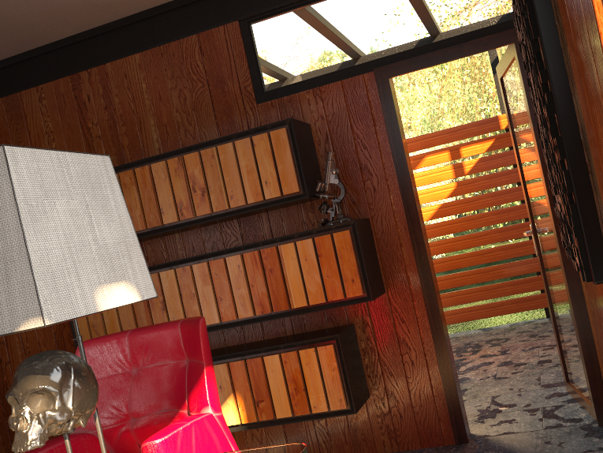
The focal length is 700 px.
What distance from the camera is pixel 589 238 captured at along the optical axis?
59.0 inches

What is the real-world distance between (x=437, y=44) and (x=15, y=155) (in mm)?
2712

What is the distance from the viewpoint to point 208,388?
2.46m

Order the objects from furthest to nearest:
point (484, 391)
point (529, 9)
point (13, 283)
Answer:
point (484, 391)
point (529, 9)
point (13, 283)

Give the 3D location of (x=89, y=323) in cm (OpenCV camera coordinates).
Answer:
(-112, 51, 372)

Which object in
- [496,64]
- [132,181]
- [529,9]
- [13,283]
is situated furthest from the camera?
[496,64]

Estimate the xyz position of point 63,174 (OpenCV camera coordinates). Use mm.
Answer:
(-389, -85, 1163)

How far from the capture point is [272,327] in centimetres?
374

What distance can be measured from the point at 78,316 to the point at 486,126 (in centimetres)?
587

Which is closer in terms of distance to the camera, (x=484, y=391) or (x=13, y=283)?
(x=13, y=283)

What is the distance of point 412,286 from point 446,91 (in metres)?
8.68

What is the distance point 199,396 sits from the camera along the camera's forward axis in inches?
98.2

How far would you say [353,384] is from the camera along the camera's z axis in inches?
132

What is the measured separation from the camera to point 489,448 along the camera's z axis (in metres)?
3.28

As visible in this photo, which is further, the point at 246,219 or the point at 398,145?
the point at 246,219

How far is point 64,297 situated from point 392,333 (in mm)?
2635

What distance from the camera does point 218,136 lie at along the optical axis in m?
3.80

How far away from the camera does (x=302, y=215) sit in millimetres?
3666

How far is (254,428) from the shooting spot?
11.4 ft

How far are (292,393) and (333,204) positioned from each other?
37.0 inches

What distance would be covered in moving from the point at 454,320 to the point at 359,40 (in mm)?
3772

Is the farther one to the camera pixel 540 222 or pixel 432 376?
pixel 540 222

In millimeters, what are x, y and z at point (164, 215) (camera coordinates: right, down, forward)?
(-690, -53, 3560)
